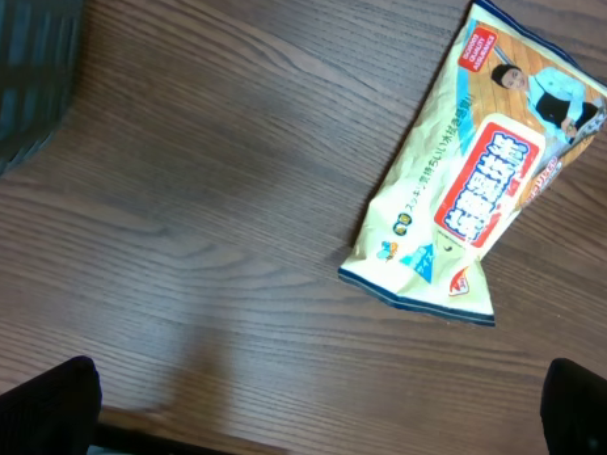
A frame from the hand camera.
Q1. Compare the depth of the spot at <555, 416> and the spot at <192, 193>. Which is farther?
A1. I think the spot at <192, 193>.

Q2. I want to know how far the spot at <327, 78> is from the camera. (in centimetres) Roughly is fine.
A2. Around 31 centimetres.

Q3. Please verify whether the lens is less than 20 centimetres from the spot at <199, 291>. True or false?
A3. False.

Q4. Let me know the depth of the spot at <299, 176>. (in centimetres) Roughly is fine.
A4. About 33 centimetres from the camera.

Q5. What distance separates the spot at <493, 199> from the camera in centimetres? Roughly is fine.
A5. About 31 centimetres from the camera.

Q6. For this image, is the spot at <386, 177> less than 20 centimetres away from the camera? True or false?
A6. False.

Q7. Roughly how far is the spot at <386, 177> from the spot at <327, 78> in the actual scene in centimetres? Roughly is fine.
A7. It comes to 9 centimetres.

